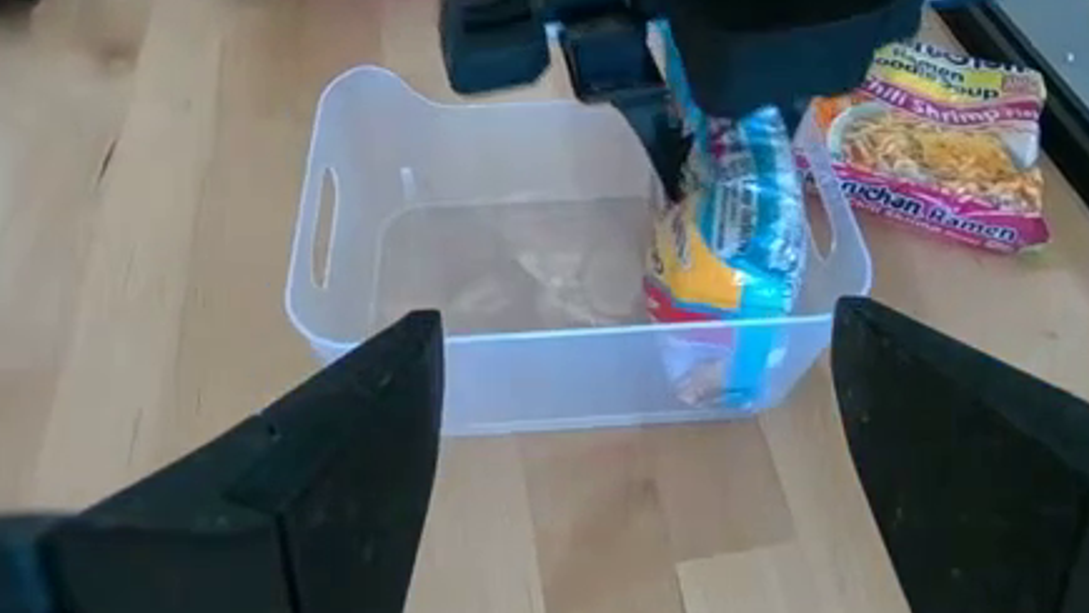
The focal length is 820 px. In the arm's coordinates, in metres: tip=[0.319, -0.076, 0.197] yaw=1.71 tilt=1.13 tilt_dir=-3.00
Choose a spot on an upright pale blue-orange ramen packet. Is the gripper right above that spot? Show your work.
Upright pale blue-orange ramen packet: at (732, 248)
Going straight down, the gripper lands: below the picture
Offset right in the picture ≈ 0.049 m
Offset up in the picture ≈ 0.118 m
Picture right, in the arm's axes = (cos(yaw), sin(yaw)) = (cos(1.71), sin(1.71)) = (-0.139, 0.990)
Picture up, in the arm's axes = (-sin(yaw), cos(yaw)) = (-0.990, -0.139)
Move = offset right × picture right + offset up × picture up = 0.049 × (-0.139, 0.990) + 0.118 × (-0.990, -0.139) = (-0.124, 0.032) m
New position = tip + move = (0.319, -0.076) + (-0.124, 0.032) = (0.195, -0.044) m
Distance to move = √((-0.124)² + 0.032²) = 0.128 m
Lined up (within 0.02 m)? 0.128 ≥ 0.02, so no
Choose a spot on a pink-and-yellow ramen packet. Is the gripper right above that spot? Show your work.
Pink-and-yellow ramen packet: at (932, 146)
Going straight down, the gripper lands: below the picture
Offset right in the picture ≈ 0.163 m
Offset up in the picture ≈ 0.219 m
Picture right, in the arm's axes = (cos(yaw), sin(yaw)) = (cos(1.71), sin(1.71)) = (-0.139, 0.990)
Picture up, in the arm's axes = (-sin(yaw), cos(yaw)) = (-0.990, -0.139)
Move = offset right × picture right + offset up × picture up = 0.163 × (-0.139, 0.990) + 0.219 × (-0.990, -0.139) = (-0.239, 0.131) m
New position = tip + move = (0.319, -0.076) + (-0.239, 0.131) = (0.080, 0.055) m
Distance to move = √((-0.239)² + 0.131²) = 0.273 m
Lined up (within 0.02 m)? 0.273 ≥ 0.02, so no
